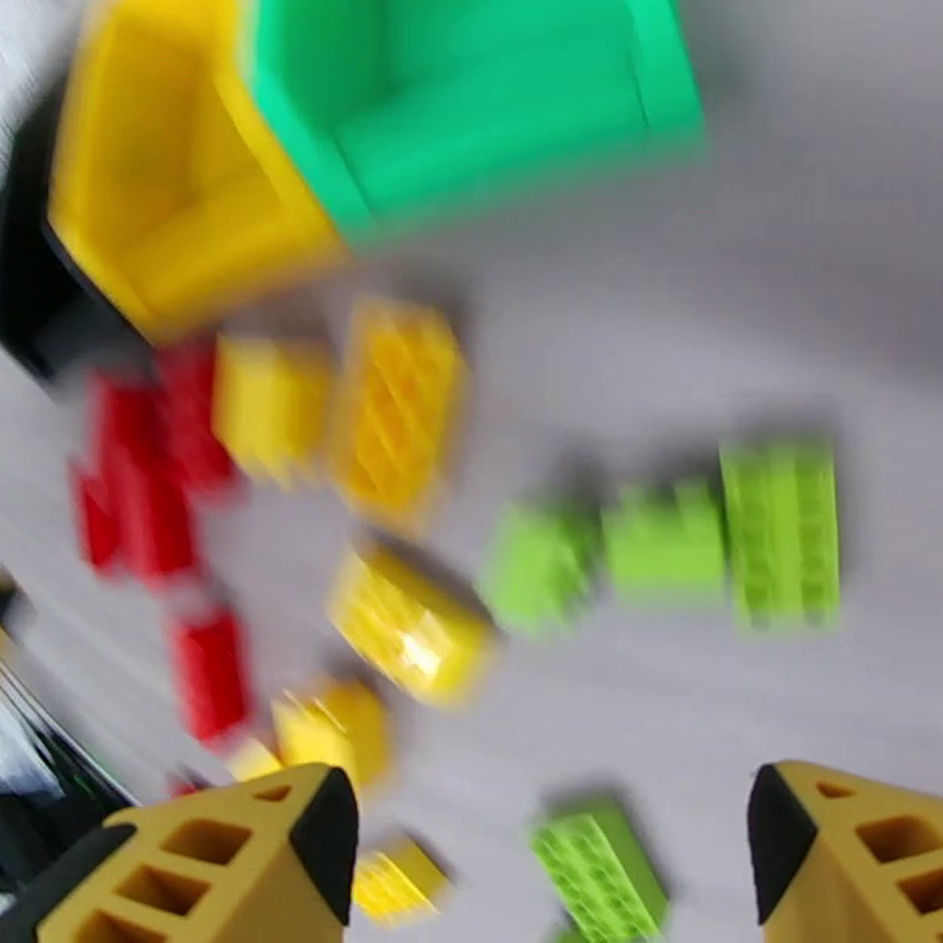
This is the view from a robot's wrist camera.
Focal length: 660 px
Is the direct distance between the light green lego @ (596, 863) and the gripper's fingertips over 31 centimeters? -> no
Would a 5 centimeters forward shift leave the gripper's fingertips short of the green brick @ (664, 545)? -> yes
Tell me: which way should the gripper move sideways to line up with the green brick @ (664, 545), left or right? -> right
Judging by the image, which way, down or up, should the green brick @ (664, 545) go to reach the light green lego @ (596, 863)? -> down
